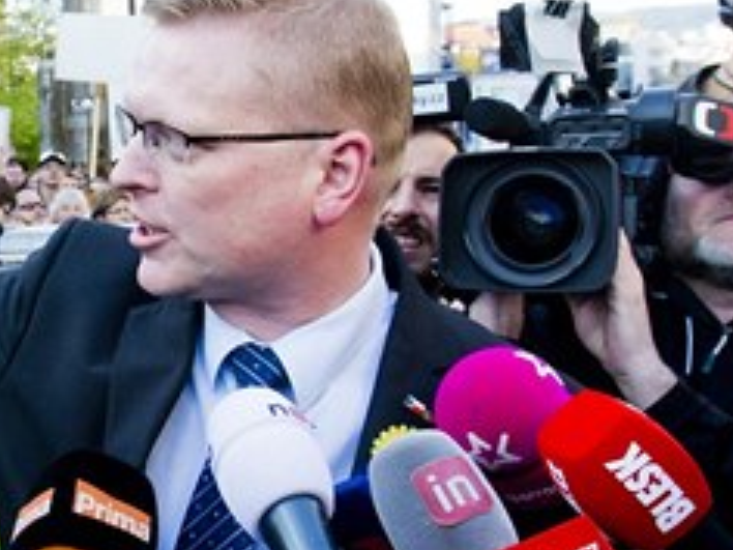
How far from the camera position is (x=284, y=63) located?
2.12 meters

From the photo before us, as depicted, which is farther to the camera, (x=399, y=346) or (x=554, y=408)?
(x=399, y=346)

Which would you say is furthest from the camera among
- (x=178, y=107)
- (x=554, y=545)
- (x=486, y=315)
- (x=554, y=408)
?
(x=486, y=315)

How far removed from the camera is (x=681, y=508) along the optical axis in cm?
159

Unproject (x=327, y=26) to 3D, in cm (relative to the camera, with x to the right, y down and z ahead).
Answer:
(-6, -38, 217)

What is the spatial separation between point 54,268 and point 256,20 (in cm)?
50

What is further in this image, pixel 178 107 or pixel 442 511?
pixel 178 107

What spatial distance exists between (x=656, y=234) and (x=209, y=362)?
141 centimetres

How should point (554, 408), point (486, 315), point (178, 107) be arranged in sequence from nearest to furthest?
point (554, 408) → point (178, 107) → point (486, 315)

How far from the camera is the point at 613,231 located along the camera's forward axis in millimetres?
2420

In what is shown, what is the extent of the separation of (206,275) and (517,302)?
0.92 metres

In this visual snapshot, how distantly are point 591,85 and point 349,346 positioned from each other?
1552mm

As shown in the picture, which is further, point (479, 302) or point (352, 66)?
point (479, 302)

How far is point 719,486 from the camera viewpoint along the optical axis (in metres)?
2.38

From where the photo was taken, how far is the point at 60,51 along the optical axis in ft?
32.0

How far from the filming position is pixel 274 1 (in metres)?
2.12

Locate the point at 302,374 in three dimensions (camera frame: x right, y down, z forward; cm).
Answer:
(-10, 15, 213)

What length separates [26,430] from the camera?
2033 mm

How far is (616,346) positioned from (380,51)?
2.27 ft

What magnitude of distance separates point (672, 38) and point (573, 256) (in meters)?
68.1

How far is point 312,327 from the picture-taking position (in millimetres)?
2169

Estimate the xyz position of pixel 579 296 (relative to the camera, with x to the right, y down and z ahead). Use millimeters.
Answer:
(385, 41, 2613)

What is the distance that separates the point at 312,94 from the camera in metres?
2.14
